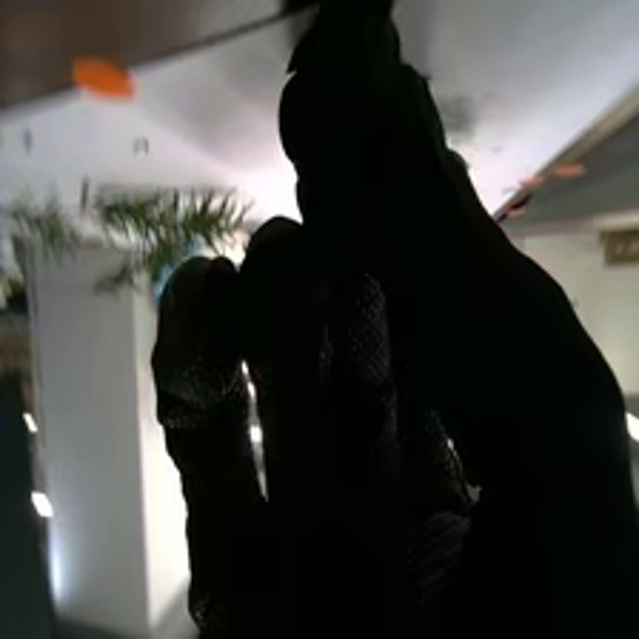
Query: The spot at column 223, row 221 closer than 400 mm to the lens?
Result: yes
